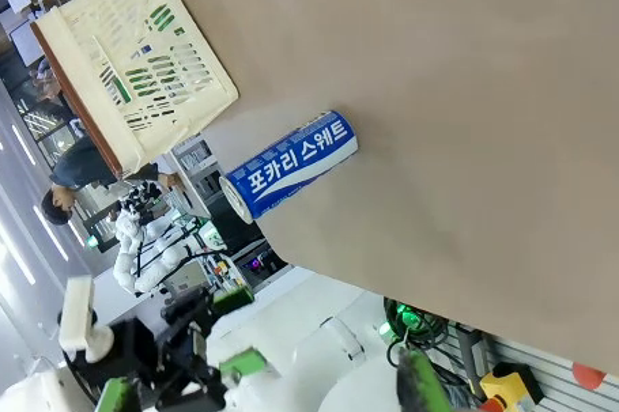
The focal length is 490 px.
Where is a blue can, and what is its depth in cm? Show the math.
Position in the image: (319, 146)
Endpoints: (276, 143), (303, 185)
Span in the image = sqrt((303 - 276)^2 + (185 - 143)^2) = 50 px
Physical span: about 4.8 cm
Depth = focal length * physical span / span in the image = 490 * 4.8 / 50 = 47.0 cm
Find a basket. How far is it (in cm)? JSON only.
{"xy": [140, 74], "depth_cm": 63.3}
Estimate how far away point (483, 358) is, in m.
0.760
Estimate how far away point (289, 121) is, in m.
0.596
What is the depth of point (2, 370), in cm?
337.2
